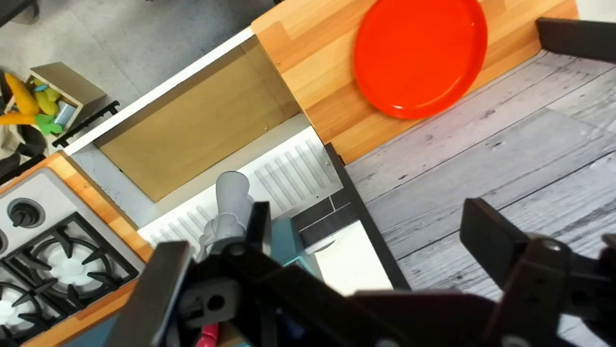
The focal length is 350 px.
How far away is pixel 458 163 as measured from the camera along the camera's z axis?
16.02 inches

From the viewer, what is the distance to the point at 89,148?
54.7 cm

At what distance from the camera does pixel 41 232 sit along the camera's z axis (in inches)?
20.29

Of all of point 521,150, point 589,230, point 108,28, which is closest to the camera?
point 589,230

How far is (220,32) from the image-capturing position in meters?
0.948

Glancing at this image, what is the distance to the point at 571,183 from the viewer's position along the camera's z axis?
30.9cm

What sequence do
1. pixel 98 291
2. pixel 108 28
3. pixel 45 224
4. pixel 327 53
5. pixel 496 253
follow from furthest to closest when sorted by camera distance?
1. pixel 108 28
2. pixel 98 291
3. pixel 45 224
4. pixel 327 53
5. pixel 496 253

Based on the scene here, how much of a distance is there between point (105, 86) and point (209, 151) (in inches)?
22.51

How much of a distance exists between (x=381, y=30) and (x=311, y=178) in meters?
0.228

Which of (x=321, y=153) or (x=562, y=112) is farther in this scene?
(x=321, y=153)

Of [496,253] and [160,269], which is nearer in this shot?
[160,269]

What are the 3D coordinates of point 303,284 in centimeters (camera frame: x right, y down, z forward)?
(-0.1, 2.8, 9.0)

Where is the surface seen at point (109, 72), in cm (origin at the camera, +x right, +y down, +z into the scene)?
(-53.7, -27.7, 95.8)

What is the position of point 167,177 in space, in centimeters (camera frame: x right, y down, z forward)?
(-24.2, 0.6, 60.9)

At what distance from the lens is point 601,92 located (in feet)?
1.238

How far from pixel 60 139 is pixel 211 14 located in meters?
0.483

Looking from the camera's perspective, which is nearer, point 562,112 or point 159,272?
point 159,272

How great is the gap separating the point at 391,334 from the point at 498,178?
0.336 metres

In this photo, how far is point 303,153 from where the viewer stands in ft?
1.722

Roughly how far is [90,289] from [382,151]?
0.496 m

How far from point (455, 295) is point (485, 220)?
0.056 meters

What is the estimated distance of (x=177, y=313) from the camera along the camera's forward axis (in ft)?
0.290

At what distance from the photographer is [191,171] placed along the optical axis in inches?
24.07
